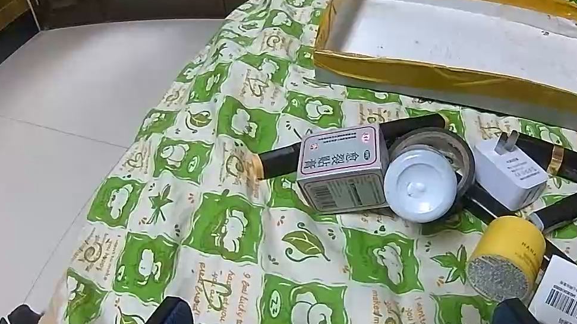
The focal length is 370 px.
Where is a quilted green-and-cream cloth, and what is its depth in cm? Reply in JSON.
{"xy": [300, 319], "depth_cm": 17.2}
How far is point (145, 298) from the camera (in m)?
0.169
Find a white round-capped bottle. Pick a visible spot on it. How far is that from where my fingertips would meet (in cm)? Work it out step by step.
Where the fingertips would meet: pixel (341, 288), depth ≈ 13.1 cm
White round-capped bottle: pixel (419, 186), depth ≈ 16.3 cm
Ahead = object depth − fingertip depth = 16.3 − 13.1 = 3.2 cm
Right of the fingertips ≈ 3.5 cm
Down from the fingertips ≈ -3.8 cm
Straight-line distance = √(ahead² + right² + down²) = √(3.2² + 3.5² + (-3.8)²) = 6.1 cm
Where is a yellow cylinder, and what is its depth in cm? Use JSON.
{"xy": [505, 263], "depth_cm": 16.9}
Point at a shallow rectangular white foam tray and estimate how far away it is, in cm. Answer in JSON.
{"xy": [473, 37], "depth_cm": 34.6}
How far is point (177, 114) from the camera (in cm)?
26.2
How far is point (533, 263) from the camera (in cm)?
16.9
